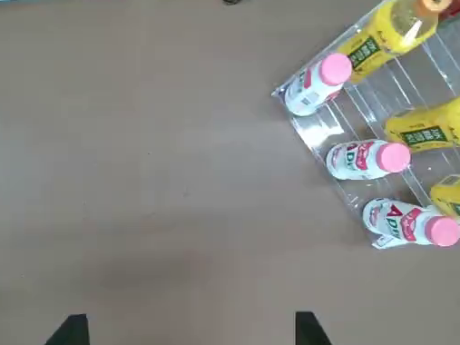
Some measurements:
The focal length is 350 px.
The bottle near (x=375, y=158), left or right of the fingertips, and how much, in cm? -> Something like 22.6 centimetres to the right.
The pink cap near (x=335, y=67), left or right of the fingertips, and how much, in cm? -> Something like 16.3 centimetres to the right.
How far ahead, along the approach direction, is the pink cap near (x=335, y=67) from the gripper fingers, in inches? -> Close to 12.5 inches.
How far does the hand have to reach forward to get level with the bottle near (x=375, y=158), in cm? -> Estimated 33.1 centimetres.
